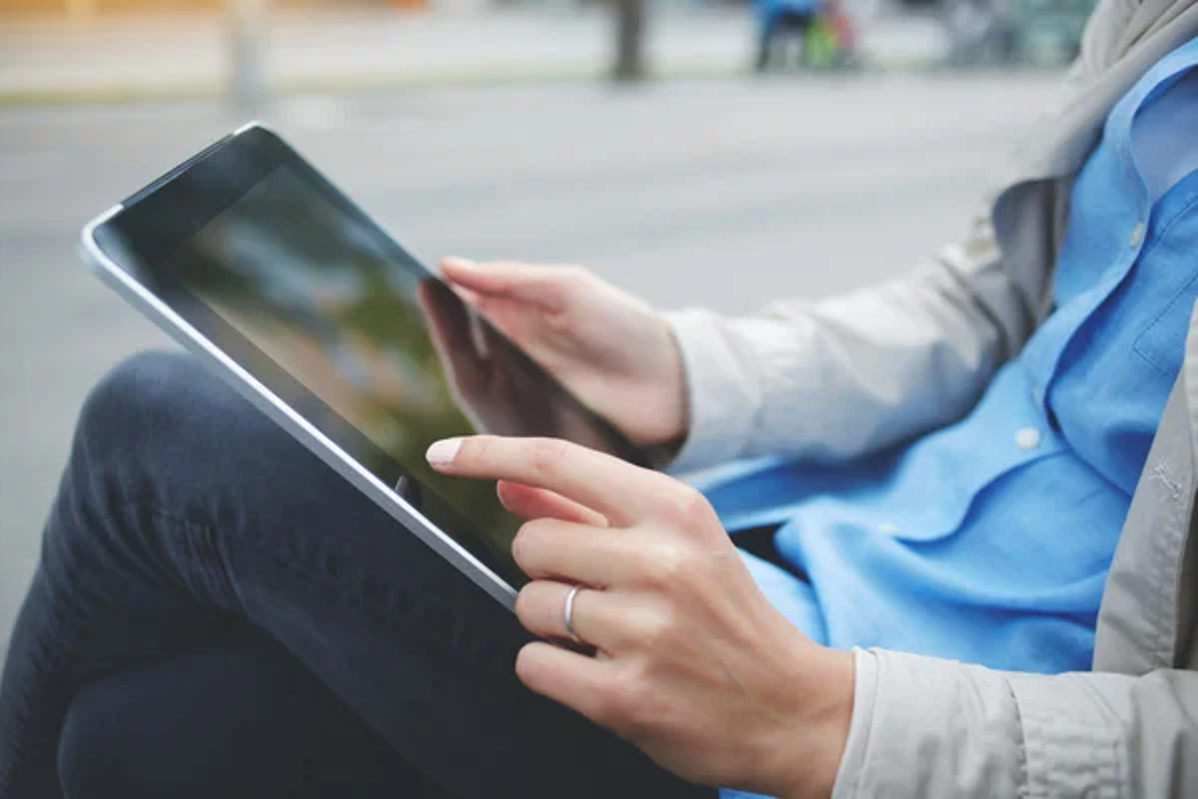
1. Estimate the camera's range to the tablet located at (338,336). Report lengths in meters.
0.601 meters
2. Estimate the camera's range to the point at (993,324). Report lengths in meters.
0.771 meters
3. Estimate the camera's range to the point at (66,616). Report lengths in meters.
0.626 meters
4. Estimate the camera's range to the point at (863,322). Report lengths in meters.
0.760 meters
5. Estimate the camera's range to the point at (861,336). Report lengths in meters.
0.754 meters
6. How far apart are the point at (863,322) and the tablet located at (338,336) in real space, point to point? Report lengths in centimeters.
27.1 centimeters
